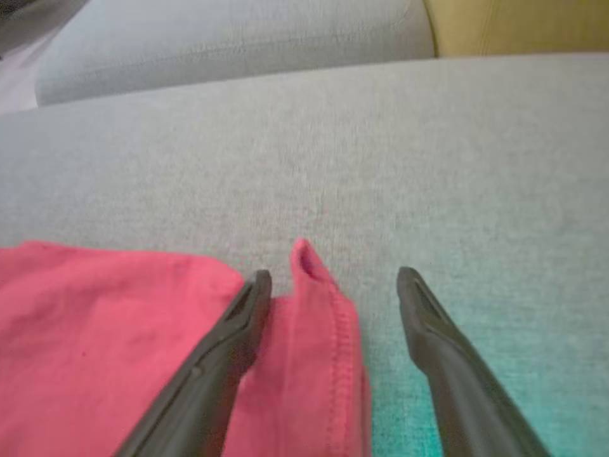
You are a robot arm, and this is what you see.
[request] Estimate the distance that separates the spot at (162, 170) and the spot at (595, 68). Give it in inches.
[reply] 11.1 in
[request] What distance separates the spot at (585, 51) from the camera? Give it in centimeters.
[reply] 28.4 cm
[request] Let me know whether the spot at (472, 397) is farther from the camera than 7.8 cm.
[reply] No
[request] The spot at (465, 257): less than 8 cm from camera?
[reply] No
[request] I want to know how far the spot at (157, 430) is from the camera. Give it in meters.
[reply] 0.058 m
